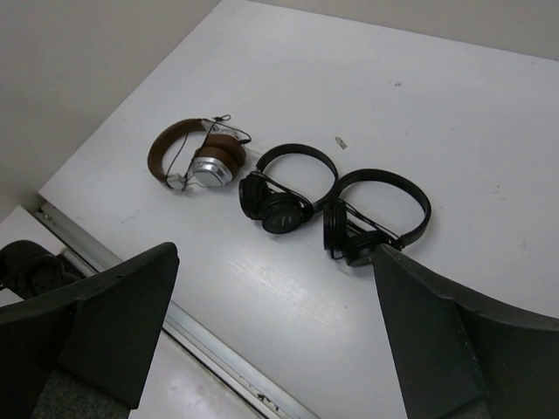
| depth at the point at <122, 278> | 10 cm |
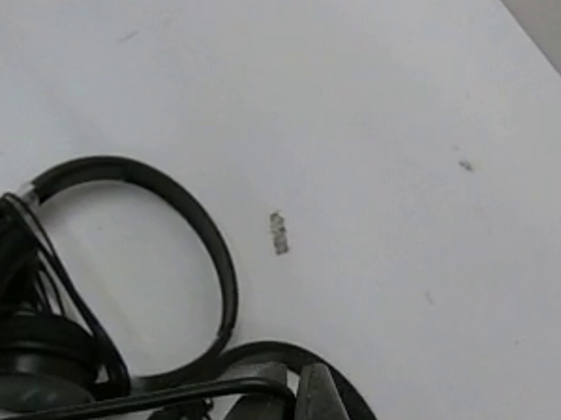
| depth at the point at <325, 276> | 49 cm |
